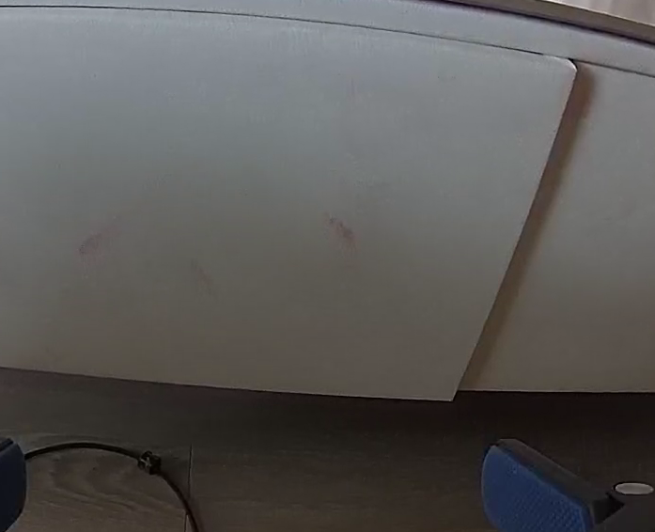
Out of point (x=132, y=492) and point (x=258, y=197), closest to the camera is point (x=258, y=197).
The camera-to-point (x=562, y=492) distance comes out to 10.3 cm.
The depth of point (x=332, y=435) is 58.7 cm.
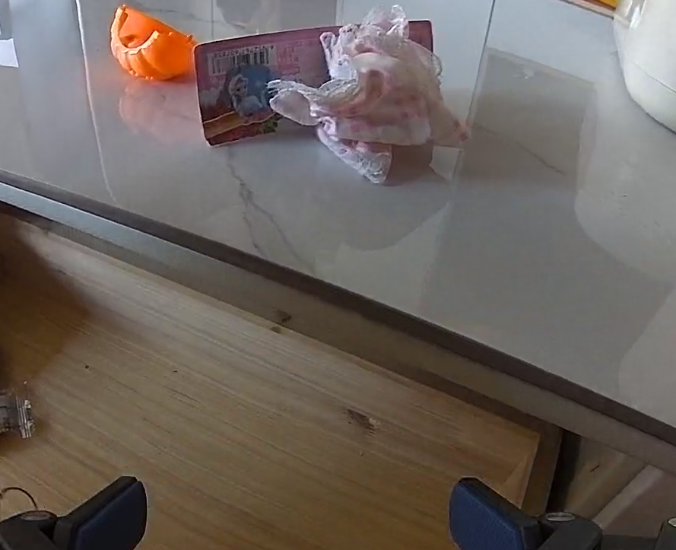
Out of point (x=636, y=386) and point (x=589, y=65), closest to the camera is point (x=636, y=386).
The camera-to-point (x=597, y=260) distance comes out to 20.9 cm.
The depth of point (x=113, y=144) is 23.6 cm.
